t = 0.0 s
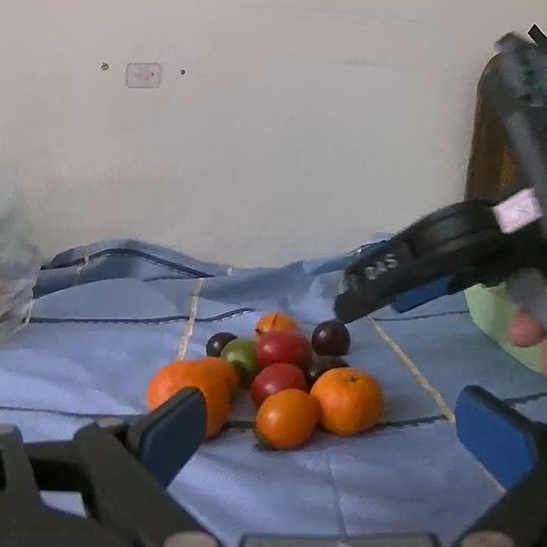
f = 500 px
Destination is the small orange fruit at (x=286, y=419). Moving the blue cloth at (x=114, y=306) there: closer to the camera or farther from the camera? closer
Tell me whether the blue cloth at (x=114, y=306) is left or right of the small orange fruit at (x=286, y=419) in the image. left
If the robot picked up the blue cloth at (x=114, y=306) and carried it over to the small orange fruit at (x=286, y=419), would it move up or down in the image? down
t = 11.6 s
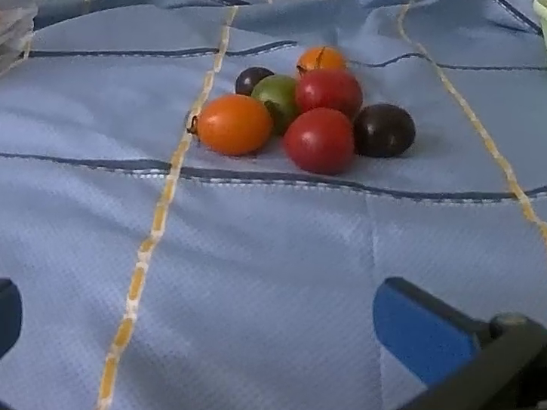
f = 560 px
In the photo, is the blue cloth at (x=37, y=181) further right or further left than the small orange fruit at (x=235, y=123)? left
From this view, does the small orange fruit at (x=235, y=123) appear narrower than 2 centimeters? no
